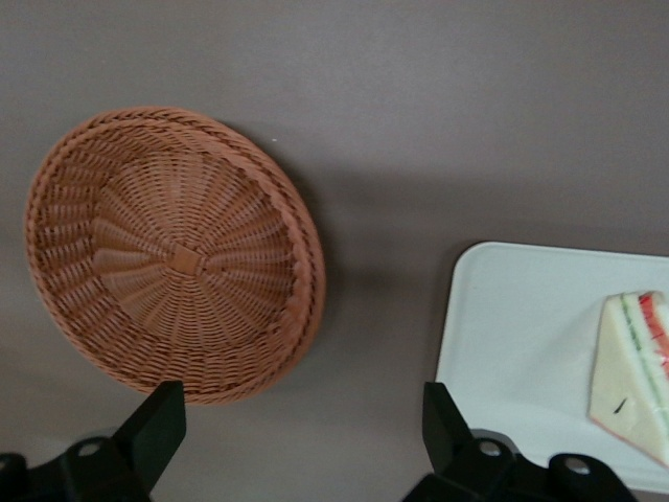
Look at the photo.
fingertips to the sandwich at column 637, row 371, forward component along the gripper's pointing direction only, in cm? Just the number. 18.9
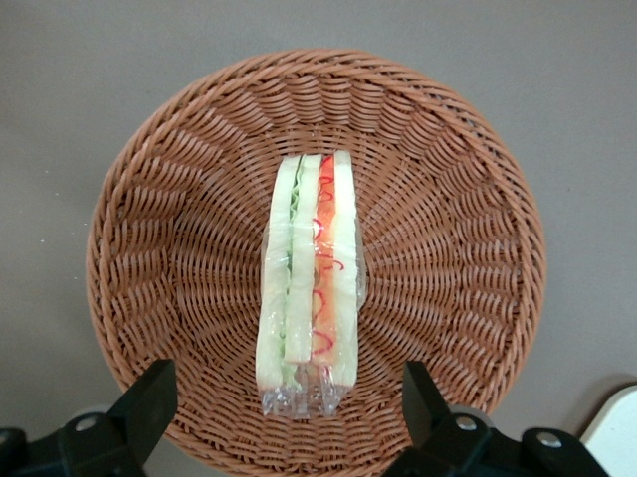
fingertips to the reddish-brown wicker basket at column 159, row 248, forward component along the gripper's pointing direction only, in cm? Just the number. 12.0
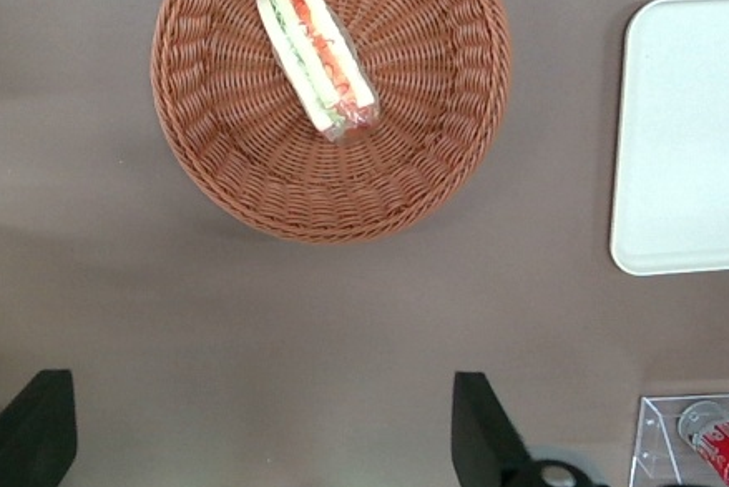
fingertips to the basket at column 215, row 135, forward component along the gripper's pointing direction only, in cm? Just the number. 41.7
